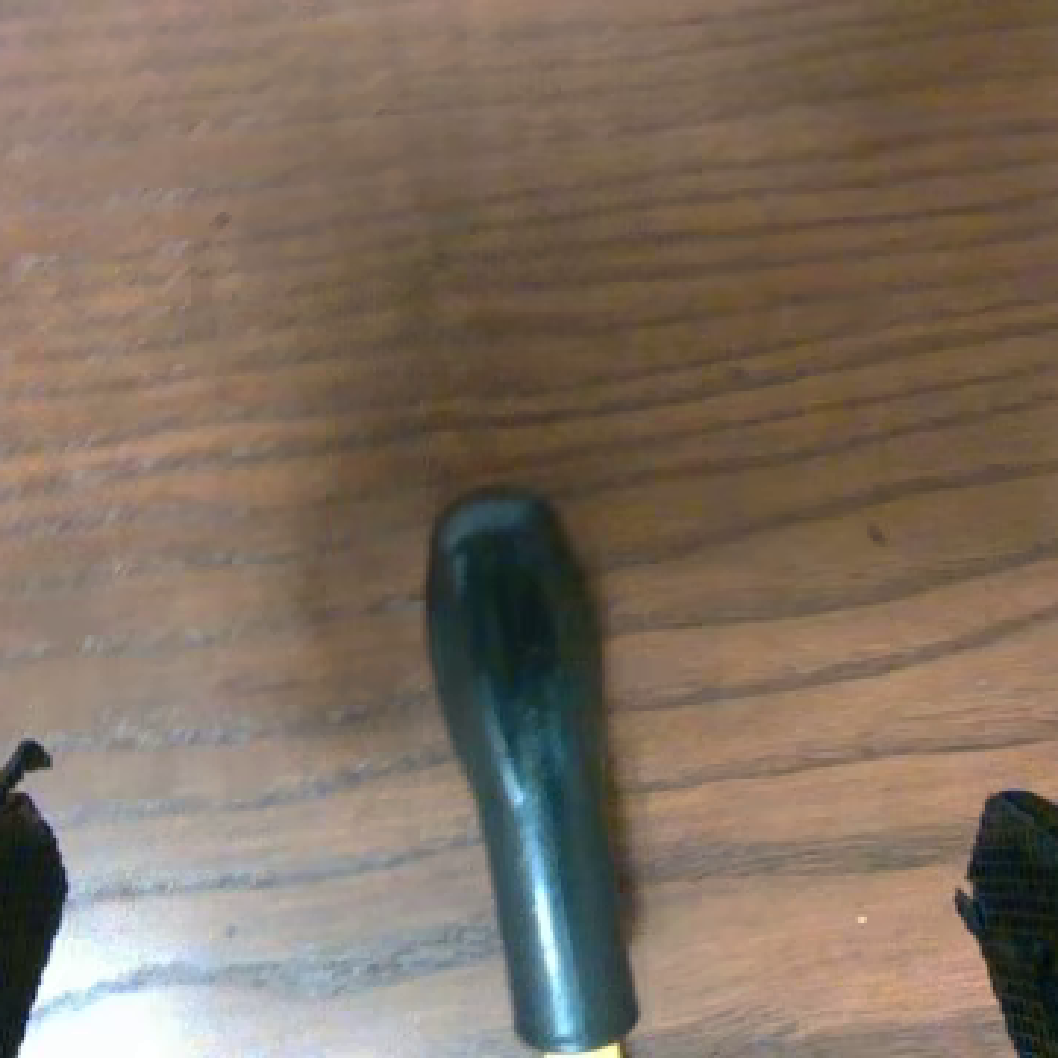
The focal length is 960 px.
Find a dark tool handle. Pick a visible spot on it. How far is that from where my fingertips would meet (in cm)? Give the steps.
Where the fingertips would meet: at (503, 874), depth ≈ 9.5 cm
Dark tool handle: at (509, 606), depth ≈ 12.7 cm
Forward = object depth - fingertip depth = 12.7 - 9.5 = 3.2 cm
Right of the fingertips ≈ 0.1 cm
Down from the fingertips ≈ -2.4 cm
Total distance = √(forward² + right² + down²) = √(3.2² + 0.1² + (-2.4)²) = 4.0 cm
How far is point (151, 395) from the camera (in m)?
0.144
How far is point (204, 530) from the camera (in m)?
0.144
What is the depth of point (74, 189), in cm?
14.5
